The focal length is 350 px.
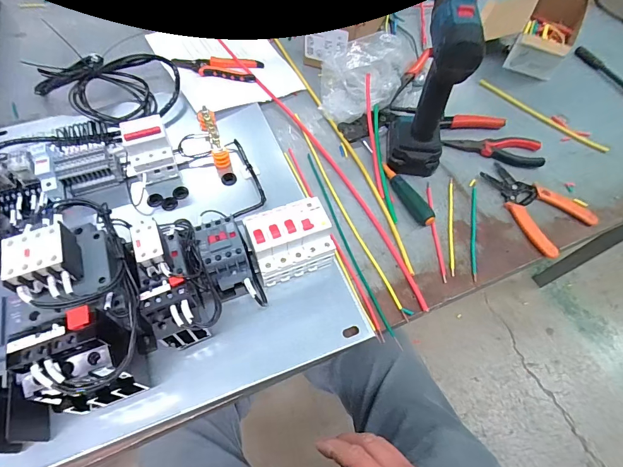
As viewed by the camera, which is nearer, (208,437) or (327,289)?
(327,289)

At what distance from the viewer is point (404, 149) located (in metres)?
0.512

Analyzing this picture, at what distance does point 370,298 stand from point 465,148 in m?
0.301

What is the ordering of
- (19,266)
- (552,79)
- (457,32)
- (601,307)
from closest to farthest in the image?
(19,266), (457,32), (552,79), (601,307)

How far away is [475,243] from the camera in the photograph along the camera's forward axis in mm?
487

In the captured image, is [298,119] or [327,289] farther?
[298,119]

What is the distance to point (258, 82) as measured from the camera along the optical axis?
2.037 feet

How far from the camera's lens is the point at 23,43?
0.673 meters

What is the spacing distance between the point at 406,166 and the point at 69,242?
428 mm

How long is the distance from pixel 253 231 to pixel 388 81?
1.246 ft

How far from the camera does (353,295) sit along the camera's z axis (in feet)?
1.412

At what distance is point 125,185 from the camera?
490 millimetres

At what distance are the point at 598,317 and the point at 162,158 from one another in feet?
4.220

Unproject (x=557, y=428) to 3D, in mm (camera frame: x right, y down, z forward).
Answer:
(633, 504, 948)

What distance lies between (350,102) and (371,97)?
37mm

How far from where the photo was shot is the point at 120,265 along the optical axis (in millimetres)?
304

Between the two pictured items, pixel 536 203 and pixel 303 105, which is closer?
pixel 536 203

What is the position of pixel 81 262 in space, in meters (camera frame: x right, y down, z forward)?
(-0.208, 0.026, 0.308)

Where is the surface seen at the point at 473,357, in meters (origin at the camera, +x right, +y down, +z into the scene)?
(0.457, 0.351, 1.027)

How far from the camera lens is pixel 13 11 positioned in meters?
0.729

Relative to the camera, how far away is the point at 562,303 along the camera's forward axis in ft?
3.745

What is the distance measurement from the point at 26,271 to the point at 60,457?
0.652ft

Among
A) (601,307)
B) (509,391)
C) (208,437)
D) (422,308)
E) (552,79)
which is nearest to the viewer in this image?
(422,308)
